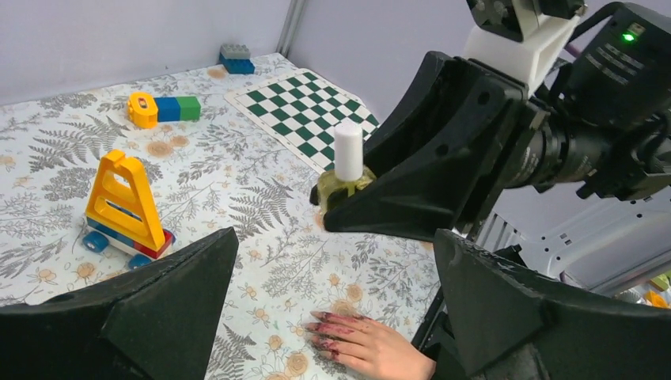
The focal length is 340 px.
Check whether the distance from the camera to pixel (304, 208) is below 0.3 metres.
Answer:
Nope.
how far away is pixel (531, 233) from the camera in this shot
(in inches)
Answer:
33.1
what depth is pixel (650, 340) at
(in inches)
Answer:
1.9
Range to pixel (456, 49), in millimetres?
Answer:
762
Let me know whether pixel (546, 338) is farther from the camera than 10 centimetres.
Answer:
Nope.
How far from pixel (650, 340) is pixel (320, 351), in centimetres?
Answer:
46.3
